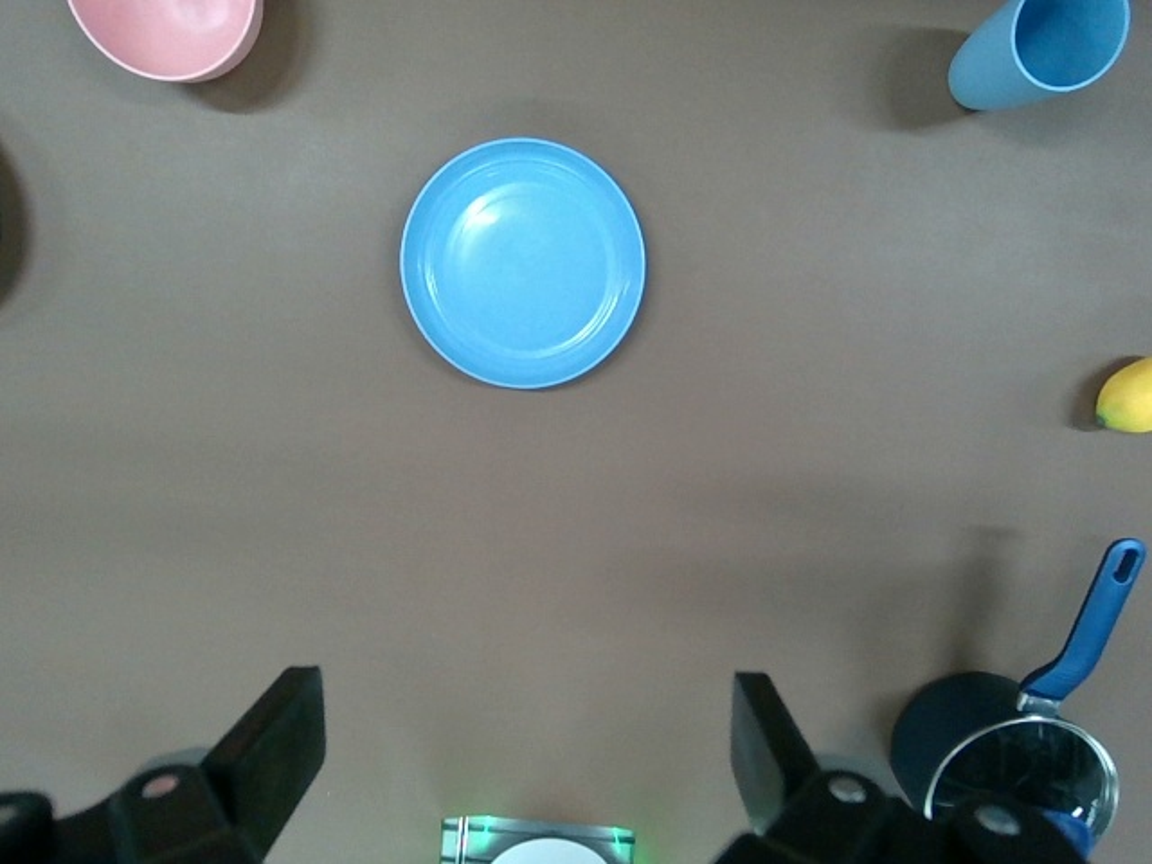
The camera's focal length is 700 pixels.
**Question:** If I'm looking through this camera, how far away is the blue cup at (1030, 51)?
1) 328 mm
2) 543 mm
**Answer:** 2

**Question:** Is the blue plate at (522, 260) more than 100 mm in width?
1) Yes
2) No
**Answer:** 1

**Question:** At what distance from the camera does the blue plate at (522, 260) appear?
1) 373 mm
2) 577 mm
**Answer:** 2

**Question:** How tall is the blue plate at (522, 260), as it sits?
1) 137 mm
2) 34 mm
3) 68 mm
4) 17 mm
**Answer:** 4

